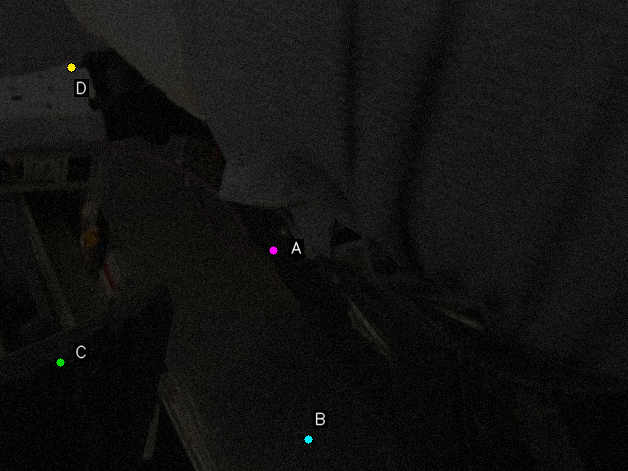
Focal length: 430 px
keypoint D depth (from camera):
16.3 inches
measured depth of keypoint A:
19.1 inches
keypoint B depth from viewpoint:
18.7 inches
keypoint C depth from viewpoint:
3.0 inches
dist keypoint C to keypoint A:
16.1 inches
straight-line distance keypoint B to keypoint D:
18.5 inches
